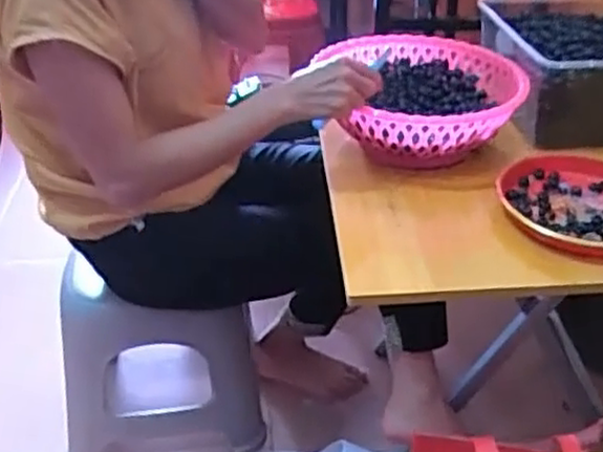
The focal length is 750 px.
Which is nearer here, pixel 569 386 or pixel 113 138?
pixel 113 138

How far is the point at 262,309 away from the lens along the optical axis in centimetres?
133.1

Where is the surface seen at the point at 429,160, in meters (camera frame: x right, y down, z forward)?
(0.177, -0.090, 1.025)

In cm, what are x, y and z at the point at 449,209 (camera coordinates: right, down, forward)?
(19.7, -2.2, 98.6)

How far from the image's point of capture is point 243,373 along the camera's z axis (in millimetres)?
1183

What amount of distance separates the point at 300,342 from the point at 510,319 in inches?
16.47

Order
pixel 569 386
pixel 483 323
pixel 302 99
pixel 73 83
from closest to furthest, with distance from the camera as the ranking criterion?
pixel 73 83, pixel 302 99, pixel 483 323, pixel 569 386

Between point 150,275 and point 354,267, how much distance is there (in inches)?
12.13

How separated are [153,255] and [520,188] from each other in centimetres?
52.9

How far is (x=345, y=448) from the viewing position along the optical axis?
118.4cm

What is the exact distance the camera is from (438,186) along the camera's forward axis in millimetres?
995

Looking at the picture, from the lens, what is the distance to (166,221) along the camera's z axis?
1.122m

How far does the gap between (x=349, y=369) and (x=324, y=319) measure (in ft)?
0.410

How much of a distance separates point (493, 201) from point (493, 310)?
0.181 meters

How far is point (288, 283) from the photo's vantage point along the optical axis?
1104mm

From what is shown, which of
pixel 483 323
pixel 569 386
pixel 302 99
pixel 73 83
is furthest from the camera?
pixel 569 386

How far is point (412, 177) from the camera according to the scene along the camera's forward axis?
40.04 inches

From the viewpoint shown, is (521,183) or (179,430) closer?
(521,183)

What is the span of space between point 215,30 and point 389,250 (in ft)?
1.290

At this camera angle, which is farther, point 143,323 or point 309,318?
point 309,318

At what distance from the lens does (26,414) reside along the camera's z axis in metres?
1.632

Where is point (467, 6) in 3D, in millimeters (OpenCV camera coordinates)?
(430, -571, 1897)

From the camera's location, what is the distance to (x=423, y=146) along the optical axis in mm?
974
